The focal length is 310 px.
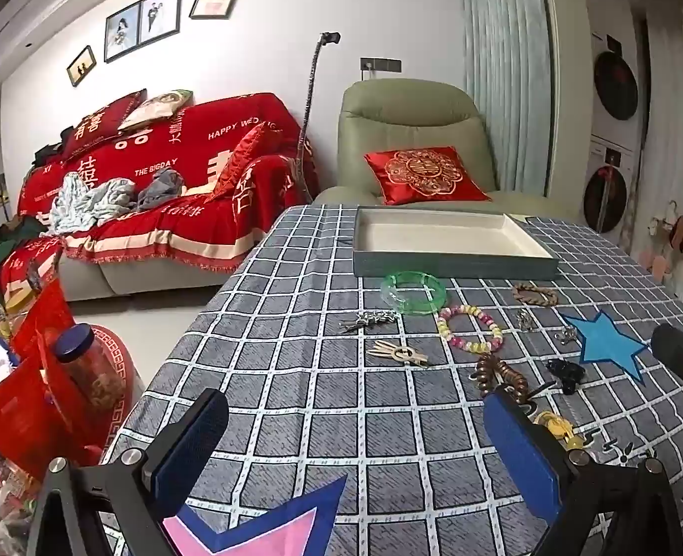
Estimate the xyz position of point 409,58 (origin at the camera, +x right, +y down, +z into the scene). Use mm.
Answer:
(414, -1433, 1589)

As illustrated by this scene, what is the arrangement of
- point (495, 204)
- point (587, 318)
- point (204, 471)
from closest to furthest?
point (204, 471), point (587, 318), point (495, 204)

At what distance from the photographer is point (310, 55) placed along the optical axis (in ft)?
5.146

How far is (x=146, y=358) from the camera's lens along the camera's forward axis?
105.0 cm

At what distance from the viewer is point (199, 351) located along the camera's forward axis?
27.2 cm

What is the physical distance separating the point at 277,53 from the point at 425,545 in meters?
2.182

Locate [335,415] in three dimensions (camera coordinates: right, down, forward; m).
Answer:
(-0.005, 0.100, 0.208)

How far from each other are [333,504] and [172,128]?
1.959m

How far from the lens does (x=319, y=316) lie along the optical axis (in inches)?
12.61

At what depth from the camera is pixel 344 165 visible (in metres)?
1.403

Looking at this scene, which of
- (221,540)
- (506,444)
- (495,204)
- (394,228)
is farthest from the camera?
(495,204)

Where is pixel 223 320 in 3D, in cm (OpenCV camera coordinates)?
(-13.0, 4.5, 31.7)

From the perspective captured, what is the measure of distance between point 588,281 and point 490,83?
1508mm

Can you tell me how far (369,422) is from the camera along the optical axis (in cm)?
20.1

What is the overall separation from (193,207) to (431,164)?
0.994m

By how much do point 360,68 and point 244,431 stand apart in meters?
2.034

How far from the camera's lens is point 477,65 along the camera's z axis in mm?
1391

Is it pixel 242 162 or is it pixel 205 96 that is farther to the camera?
pixel 205 96

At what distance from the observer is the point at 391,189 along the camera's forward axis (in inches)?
44.16

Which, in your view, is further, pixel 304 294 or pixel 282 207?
pixel 282 207

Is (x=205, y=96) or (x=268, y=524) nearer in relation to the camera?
(x=268, y=524)

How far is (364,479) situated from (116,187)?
181.0cm

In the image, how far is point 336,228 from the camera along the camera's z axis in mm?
558
